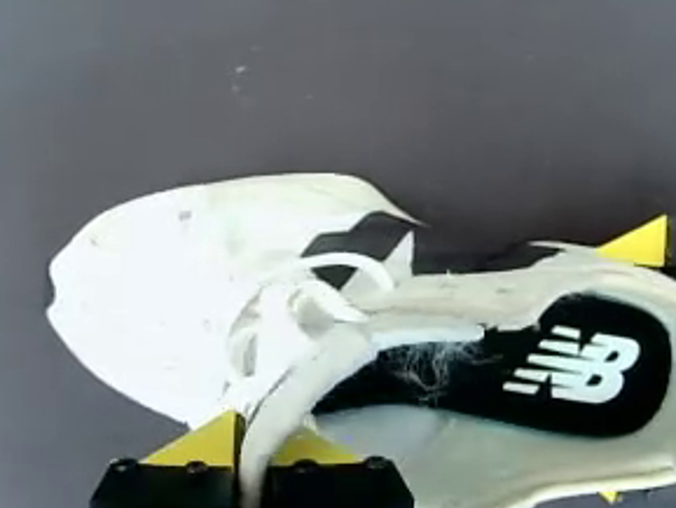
Depth estimate for pixel (181, 127), please. Reply in plain English.

The picture puts pixel (181, 127) at a depth of 9.0in.

If I'm looking through this camera, how far away is pixel (534, 132)? Reply in plain English.

The depth of pixel (534, 132) is 8.5in.

Depth to pixel (585, 3), please. Reply in plain English.

The scene depth at pixel (585, 3) is 8.2in.

which of pixel (576, 359) and pixel (485, 80) does the camera see from farther away
Reply in plain English.

From the camera's viewpoint, the farther of pixel (576, 359) and pixel (485, 80) is pixel (485, 80).

What is the depth value of the black insole at (541, 371)? Reply in plain English.

The black insole at (541, 371) sits 7.3in from the camera.

I'm checking: the shoe at (188, 305) further than 10in from the camera? (yes/no)

no

camera to pixel (323, 150) distance pls
Reply in plain English.

Relative to the camera, pixel (323, 150) sits at a depth of 8.8in.

What's the depth to pixel (104, 134)? Reply in plain English.

As far as I can tell, pixel (104, 134) is 9.2in from the camera.

